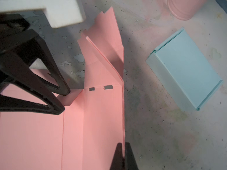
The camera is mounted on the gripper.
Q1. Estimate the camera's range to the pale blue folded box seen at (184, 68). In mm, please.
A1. The depth is 218 millimeters.

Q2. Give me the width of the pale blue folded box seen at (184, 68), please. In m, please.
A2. Somewhere near 0.152 meters.

